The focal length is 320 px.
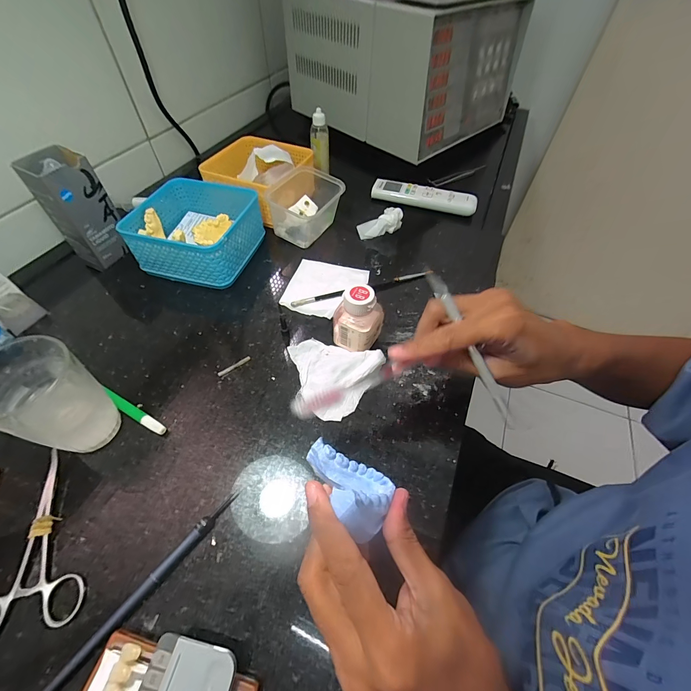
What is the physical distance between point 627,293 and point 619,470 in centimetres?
113.8

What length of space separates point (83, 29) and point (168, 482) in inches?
24.11

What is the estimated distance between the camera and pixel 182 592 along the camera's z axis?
225 mm

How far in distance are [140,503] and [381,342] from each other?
0.862 feet

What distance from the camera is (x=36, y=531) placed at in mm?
237

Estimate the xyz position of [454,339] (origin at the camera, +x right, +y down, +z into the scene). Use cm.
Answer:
(7.9, -0.5, 23.5)

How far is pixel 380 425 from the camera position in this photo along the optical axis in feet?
0.991

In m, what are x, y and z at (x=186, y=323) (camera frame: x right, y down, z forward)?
(-0.180, -0.025, 0.368)

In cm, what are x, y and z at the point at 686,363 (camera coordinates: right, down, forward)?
(33.0, 1.8, 31.3)

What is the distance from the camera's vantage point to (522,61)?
27.58 inches

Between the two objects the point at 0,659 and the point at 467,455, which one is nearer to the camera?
the point at 0,659

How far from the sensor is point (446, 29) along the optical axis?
481 mm

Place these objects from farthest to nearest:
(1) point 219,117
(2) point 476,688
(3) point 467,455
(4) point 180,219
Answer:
(1) point 219,117 > (3) point 467,455 > (4) point 180,219 > (2) point 476,688

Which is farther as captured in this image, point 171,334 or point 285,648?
point 171,334

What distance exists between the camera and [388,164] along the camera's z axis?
2.081 feet

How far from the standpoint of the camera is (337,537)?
162 millimetres

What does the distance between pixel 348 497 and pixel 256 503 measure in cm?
12.6

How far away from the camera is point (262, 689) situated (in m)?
0.198

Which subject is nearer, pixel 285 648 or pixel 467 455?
pixel 285 648

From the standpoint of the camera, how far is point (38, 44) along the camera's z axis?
0.451 meters

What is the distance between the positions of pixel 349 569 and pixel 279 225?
41.9cm

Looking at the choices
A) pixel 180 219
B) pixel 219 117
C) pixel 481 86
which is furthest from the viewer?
pixel 219 117

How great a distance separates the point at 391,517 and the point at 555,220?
1.422 m
